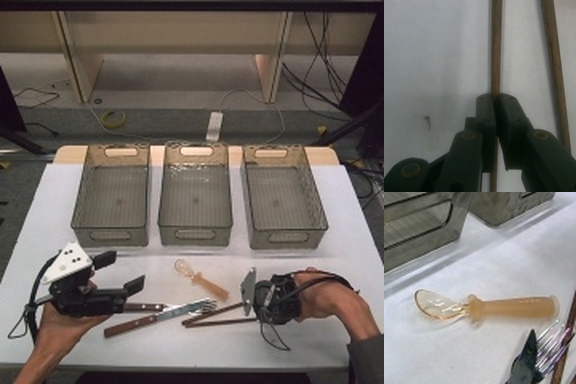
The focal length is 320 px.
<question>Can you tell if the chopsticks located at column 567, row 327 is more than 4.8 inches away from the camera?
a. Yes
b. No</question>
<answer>a</answer>
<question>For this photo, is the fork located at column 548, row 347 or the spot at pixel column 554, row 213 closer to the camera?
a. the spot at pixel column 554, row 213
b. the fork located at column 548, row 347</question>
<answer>b</answer>
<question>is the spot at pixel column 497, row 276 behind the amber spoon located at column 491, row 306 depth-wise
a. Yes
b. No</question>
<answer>a</answer>
